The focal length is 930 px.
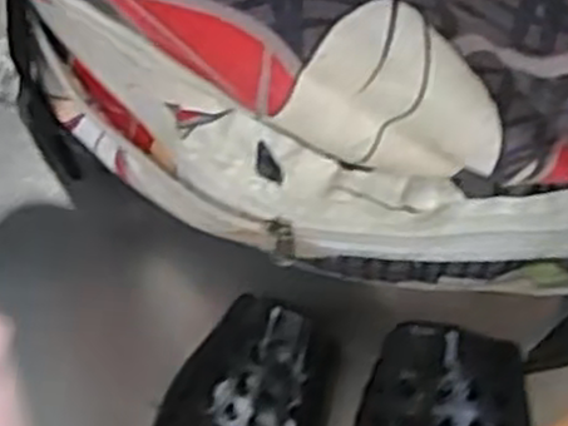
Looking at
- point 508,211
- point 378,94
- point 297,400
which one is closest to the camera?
point 378,94

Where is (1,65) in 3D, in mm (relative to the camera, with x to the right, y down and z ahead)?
(-161, -84, 540)

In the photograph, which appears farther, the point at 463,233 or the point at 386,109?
the point at 463,233

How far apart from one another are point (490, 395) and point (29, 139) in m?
0.31

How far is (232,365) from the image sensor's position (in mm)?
432

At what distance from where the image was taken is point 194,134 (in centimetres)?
35.7

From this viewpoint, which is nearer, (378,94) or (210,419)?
(378,94)

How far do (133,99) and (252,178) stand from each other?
6.0cm

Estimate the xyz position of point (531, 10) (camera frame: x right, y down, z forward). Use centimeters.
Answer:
(4.7, -3.8, 17.7)

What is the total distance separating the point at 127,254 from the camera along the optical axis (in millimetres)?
585

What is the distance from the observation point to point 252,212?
364 mm

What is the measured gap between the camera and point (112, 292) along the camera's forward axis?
617 millimetres

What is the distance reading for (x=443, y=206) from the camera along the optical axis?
1.123 ft

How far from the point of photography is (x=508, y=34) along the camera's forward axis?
0.633 feet

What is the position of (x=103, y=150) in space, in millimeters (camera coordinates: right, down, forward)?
(-81, -28, 423)

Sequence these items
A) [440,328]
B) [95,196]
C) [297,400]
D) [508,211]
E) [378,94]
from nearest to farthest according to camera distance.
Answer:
[378,94]
[508,211]
[440,328]
[297,400]
[95,196]

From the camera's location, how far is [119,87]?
0.38m

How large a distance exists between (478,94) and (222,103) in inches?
5.09

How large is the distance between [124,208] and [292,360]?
0.561 ft

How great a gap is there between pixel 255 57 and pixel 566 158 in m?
0.10

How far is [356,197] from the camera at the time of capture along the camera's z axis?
0.35 meters
